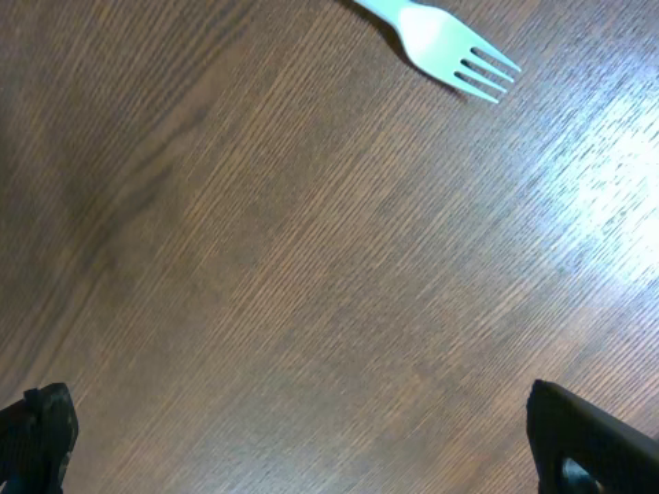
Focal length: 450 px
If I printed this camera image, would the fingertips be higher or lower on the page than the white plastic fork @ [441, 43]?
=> Lower.
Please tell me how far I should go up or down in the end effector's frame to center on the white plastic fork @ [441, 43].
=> 71 millimeters up.
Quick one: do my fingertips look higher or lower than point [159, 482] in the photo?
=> Higher.
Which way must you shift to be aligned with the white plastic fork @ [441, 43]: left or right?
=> Right.
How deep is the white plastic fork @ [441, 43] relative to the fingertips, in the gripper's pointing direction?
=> Approx. 152 millimeters.
